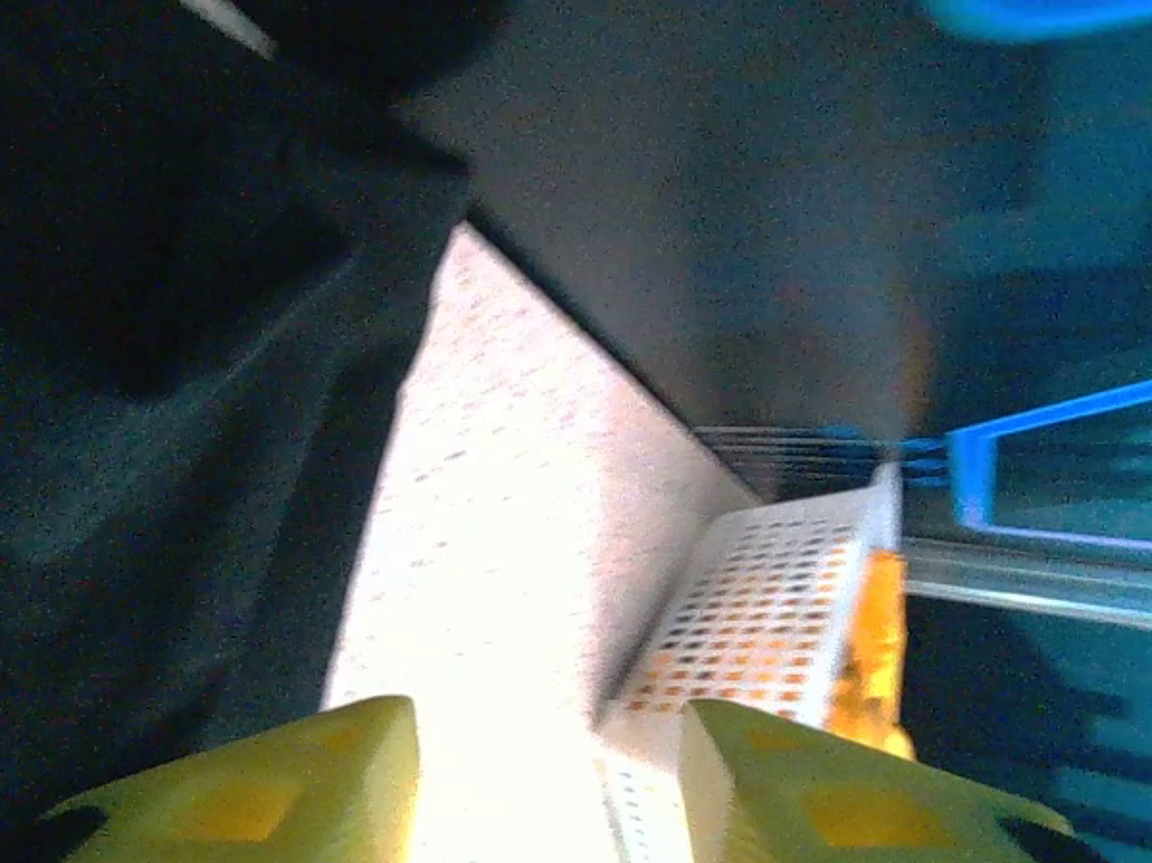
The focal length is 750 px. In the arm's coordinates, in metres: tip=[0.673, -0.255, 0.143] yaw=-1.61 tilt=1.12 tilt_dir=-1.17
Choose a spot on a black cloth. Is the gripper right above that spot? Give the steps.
Black cloth: at (185, 235)
Going straight down, the gripper lands at: (105, 625)
Gap right in the picture ≈ 0.025 m
Gap up in the picture ≈ 0.077 m
Picture right, in the arm's axes = (cos(yaw), sin(yaw)) = (cos(-1.61), sin(-1.61)) = (-0.039, -0.999)
Picture up, in the arm's axes = (-sin(yaw), cos(yaw)) = (0.999, -0.039)
Move = gap right × picture right + gap up × picture up = 0.025 × (-0.039, -0.999) + 0.077 × (0.999, -0.039) = (0.076, -0.028) m
Target = tip + move = (0.673, -0.255) + (0.076, -0.028) = (0.749, -0.283) m
Distance to move = √(0.076² + (-0.028)²) = 0.081 m
Lined up (within 0.02 m)? 0.081 ≥ 0.02, so no
